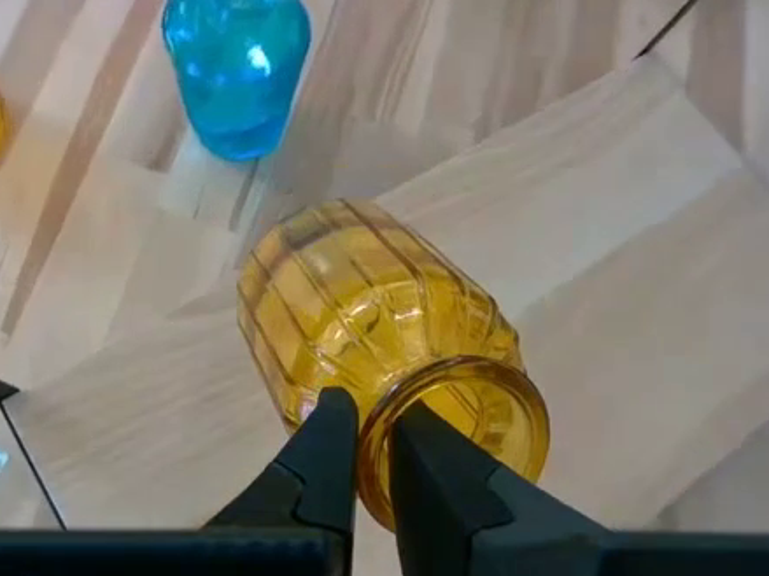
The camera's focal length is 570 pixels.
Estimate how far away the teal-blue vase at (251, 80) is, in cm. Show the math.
Real span ≈ 5.7 cm
Edge pixels: (177, 80), (296, 80)
Span in pixels = 296 − 177 = 119 px
Depth = focal length × real span ÷ span in pixels = 570 × 5.7 ÷ 119 = 27.3 cm
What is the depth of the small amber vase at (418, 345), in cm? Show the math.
Real span ≈ 5.1 cm
Edge pixels: (280, 410), (496, 310)
Span in pixels = √((496 − 280)² + (410 − 310)²) = 238 px
Depth = focal length × real span ÷ span in pixels = 570 × 5.1 ÷ 238 = 12.2 cm
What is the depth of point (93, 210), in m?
0.31
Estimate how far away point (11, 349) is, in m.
0.28
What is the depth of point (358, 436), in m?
0.09
